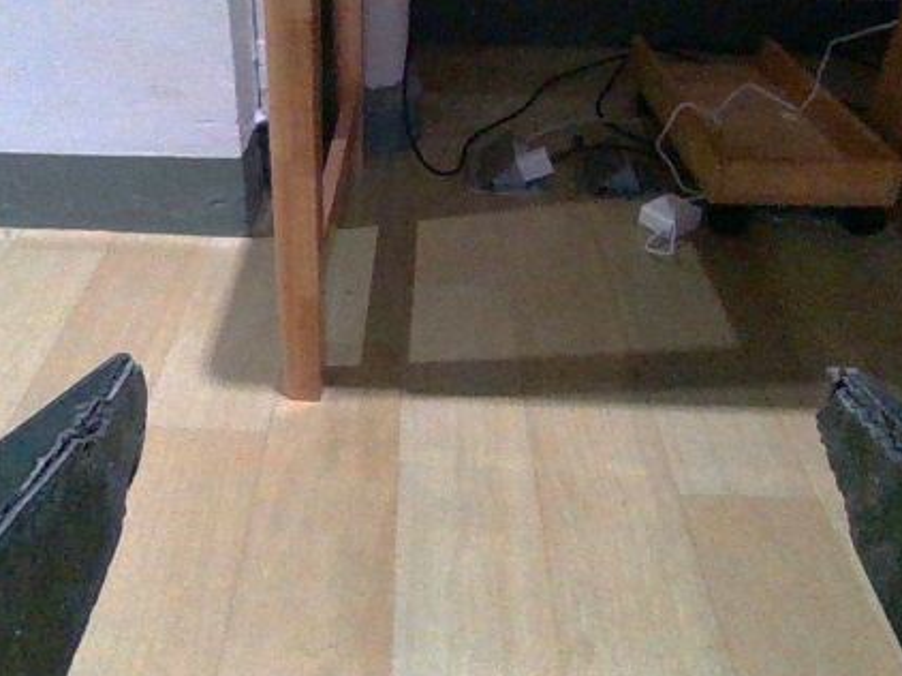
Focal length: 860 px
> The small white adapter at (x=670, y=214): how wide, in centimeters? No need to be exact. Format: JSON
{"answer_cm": 7}
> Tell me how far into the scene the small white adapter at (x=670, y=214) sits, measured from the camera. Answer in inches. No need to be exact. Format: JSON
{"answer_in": 42}
